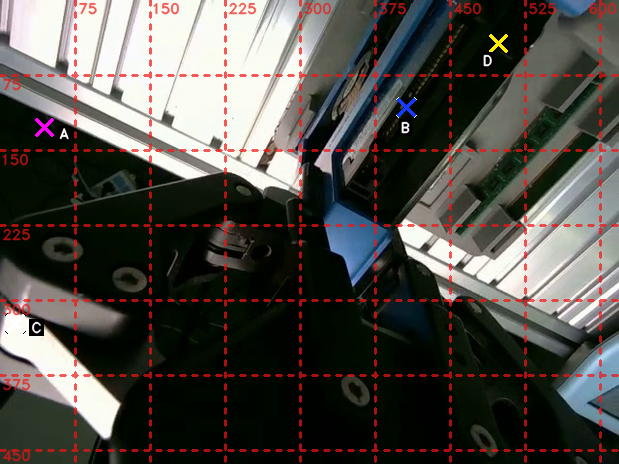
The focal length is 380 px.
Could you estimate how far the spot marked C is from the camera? 65 mm
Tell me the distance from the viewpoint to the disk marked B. 124 mm
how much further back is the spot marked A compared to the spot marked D 1041 mm
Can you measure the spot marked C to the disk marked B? 116 mm
